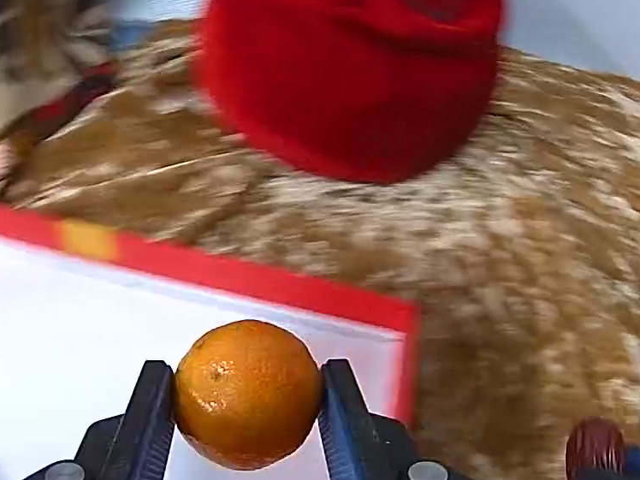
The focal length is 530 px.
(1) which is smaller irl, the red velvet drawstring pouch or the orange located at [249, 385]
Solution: the orange
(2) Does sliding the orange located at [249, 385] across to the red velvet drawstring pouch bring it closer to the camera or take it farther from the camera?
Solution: farther
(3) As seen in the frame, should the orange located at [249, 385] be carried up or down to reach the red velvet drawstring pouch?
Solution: up
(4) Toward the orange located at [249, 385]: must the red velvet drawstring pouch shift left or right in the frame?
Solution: left
